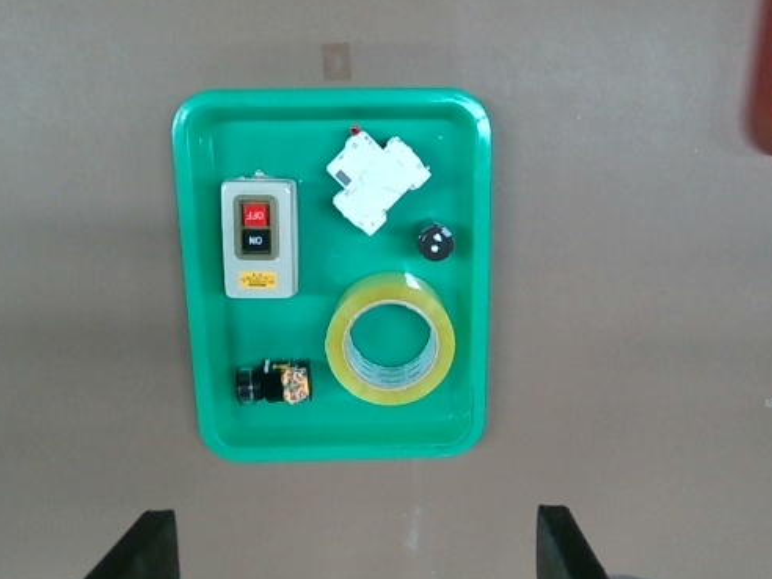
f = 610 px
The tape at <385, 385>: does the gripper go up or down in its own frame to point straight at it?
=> down
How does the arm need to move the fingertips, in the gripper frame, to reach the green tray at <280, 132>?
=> 93 millimetres to the left, then 165 millimetres up, then 375 millimetres forward
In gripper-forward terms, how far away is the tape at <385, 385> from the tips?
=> 371 millimetres
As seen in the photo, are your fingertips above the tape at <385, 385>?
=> no
